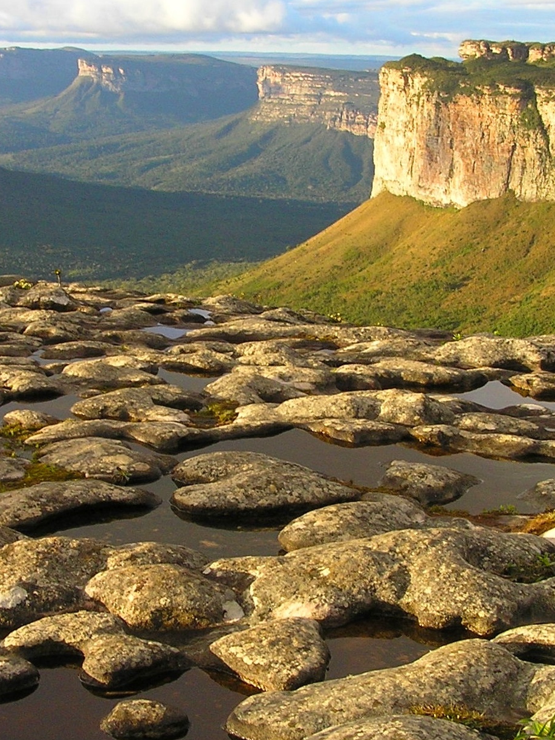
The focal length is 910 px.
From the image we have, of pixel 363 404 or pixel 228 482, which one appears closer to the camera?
pixel 228 482

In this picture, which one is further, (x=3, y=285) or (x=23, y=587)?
(x=3, y=285)

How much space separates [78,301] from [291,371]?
19.5 m

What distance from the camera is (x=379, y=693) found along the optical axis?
13851 millimetres

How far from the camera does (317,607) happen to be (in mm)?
17052

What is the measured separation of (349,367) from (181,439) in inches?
395

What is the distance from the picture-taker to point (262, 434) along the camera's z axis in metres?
27.3

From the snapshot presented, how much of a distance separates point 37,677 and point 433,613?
7131 millimetres

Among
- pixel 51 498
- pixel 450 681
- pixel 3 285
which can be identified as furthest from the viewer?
pixel 3 285

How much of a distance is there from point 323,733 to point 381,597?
5.04m

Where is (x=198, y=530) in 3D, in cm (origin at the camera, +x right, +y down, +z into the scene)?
(-181, 368, 2108)

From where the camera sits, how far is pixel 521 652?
51.7 ft

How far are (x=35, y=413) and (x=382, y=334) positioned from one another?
20.2m

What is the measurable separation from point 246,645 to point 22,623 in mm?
4388

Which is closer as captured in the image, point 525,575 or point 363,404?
point 525,575

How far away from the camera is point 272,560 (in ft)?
60.6

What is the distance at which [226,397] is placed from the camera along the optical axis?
101 ft

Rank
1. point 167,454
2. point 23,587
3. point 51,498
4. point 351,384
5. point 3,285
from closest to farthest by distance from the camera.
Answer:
point 23,587, point 51,498, point 167,454, point 351,384, point 3,285

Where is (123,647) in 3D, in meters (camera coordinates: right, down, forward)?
(-2.57, 4.62, 15.35)

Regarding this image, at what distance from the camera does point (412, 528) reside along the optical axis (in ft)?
66.0

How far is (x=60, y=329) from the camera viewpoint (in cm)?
3994

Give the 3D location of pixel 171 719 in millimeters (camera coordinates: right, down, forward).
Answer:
(-1611, 5315, 14024)

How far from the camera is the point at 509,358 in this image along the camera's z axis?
38406 mm
